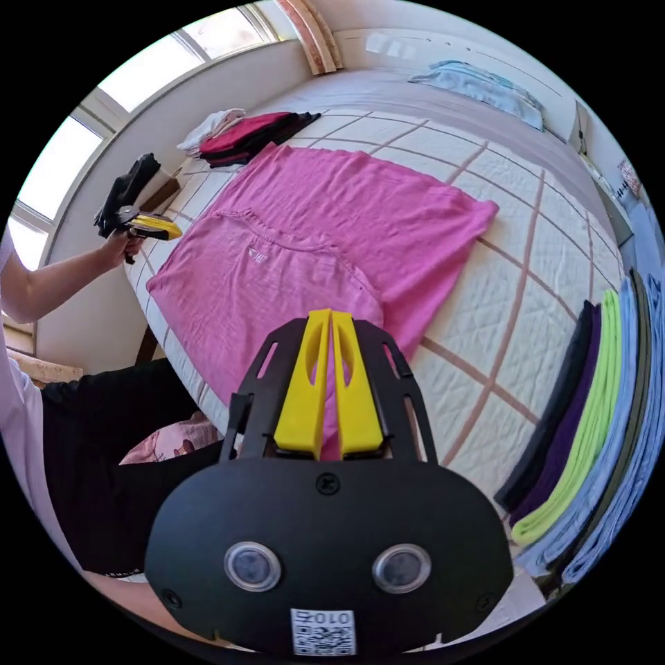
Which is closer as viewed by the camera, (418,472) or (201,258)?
(418,472)

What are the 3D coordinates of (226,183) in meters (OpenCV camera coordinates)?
(-0.305, -0.447, 0.398)

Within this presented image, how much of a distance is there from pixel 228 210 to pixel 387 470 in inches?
21.09

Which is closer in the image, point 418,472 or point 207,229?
point 418,472

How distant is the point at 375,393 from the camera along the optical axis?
7.5 centimetres

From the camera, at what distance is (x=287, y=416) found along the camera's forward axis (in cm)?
6.7

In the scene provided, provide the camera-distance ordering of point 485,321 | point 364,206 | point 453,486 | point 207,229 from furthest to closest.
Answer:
1. point 207,229
2. point 364,206
3. point 485,321
4. point 453,486

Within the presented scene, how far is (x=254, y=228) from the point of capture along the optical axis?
0.32m

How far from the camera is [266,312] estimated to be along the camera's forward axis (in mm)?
277

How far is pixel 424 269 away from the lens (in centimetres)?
23.6

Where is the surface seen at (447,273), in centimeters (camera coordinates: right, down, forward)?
(15.7, -9.1, 22.8)

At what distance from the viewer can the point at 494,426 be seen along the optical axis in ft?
0.60

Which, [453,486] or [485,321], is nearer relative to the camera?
[453,486]

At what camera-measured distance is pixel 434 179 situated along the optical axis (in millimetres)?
256

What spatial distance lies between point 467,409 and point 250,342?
0.31 m

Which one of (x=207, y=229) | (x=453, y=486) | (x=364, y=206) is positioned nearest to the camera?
(x=453, y=486)

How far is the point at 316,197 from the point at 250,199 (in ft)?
0.57

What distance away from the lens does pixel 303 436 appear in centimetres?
6.2

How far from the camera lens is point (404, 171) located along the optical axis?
10.69 inches

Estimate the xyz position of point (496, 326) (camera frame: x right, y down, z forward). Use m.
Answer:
(0.217, -0.018, 0.203)

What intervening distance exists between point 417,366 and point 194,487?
23.3cm

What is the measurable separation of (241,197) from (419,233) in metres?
0.41

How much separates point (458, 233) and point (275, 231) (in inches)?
12.01
